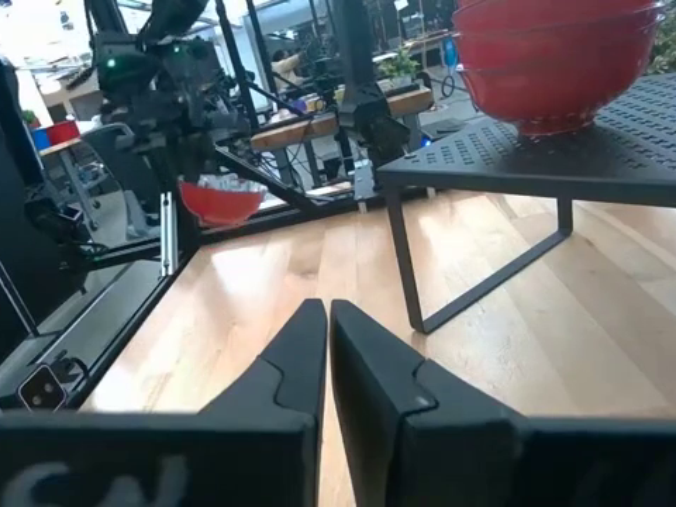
[request] The red bowl seen at (544, 96) sideways from the fingers: how far? Answer in millimetres.
[reply] Right by 164 millimeters
[request] How much further along its pointing direction must the tool tip go to reach the level of the red bowl seen at (544, 96)? Answer in millimetres.
[reply] 227 millimeters
